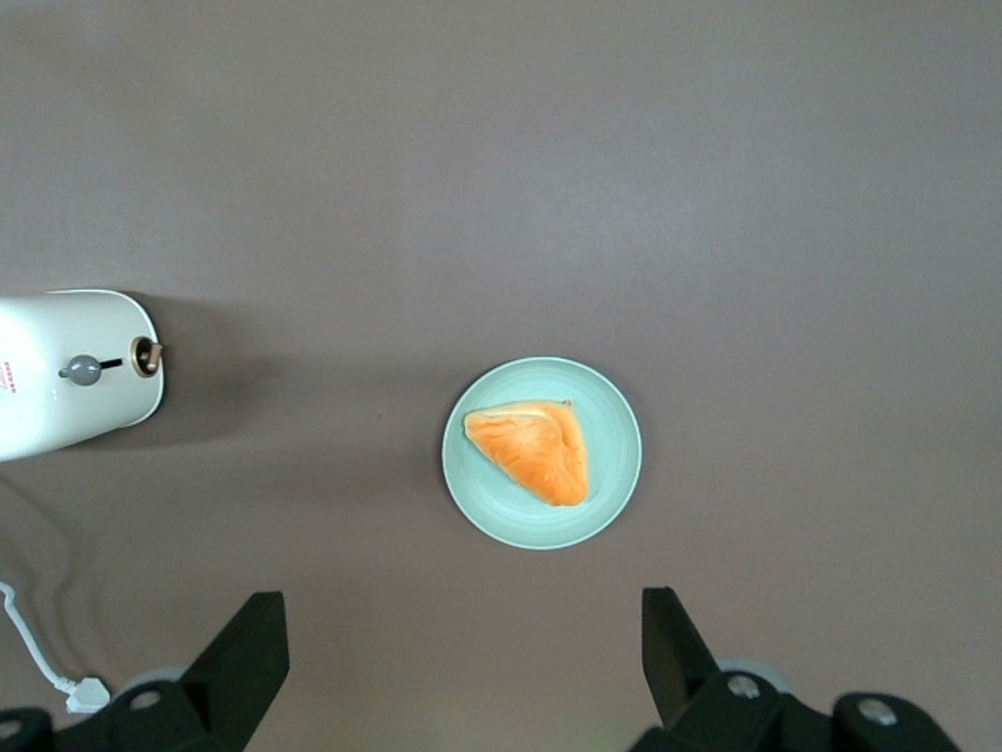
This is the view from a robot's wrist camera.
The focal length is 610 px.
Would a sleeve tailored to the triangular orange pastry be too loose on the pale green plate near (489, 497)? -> No
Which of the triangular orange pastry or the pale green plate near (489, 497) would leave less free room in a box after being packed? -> The pale green plate
